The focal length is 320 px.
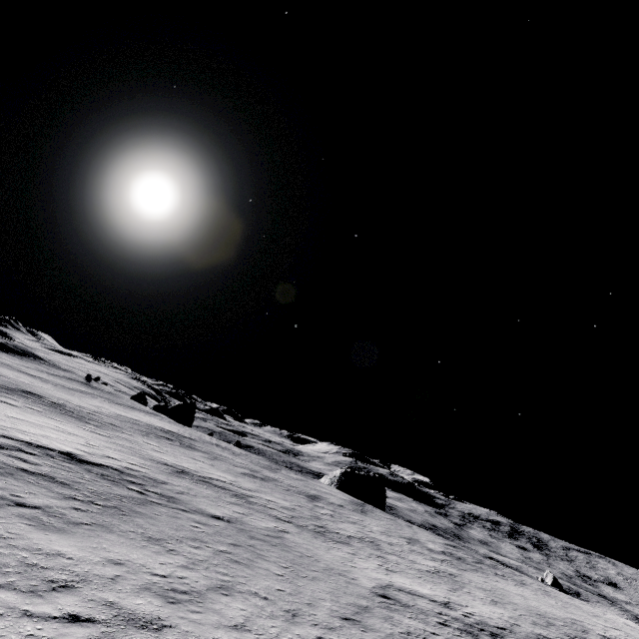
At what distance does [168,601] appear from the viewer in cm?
709

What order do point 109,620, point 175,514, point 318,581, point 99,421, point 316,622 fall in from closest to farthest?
point 109,620
point 316,622
point 318,581
point 175,514
point 99,421

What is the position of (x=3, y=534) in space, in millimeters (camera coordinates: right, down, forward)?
(-7063, 4809, 7141)

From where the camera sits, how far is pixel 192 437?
5053cm

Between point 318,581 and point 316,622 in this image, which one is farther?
point 318,581

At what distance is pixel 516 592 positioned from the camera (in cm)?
2584

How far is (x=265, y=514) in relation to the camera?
65.5ft

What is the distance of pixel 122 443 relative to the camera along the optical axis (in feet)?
82.9

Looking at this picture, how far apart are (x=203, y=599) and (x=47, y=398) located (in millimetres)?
35762

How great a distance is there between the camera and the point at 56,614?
17.7 ft

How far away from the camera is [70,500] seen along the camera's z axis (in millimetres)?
10516

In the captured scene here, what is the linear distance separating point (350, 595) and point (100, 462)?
1396 centimetres

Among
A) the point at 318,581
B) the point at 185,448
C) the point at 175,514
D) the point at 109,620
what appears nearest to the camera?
the point at 109,620

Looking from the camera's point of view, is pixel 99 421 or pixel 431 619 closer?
pixel 431 619

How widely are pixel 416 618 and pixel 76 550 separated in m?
12.3

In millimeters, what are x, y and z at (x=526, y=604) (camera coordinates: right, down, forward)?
(14833, 20409, 22875)

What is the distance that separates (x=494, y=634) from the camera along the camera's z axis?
14.2 m

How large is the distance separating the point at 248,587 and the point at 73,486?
7.71 m

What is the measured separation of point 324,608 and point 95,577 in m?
6.85

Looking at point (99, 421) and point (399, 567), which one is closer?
point (399, 567)

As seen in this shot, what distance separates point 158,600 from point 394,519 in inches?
1856

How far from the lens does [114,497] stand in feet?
40.9

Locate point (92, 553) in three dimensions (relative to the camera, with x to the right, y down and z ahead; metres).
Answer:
(-5.57, 5.74, 7.83)
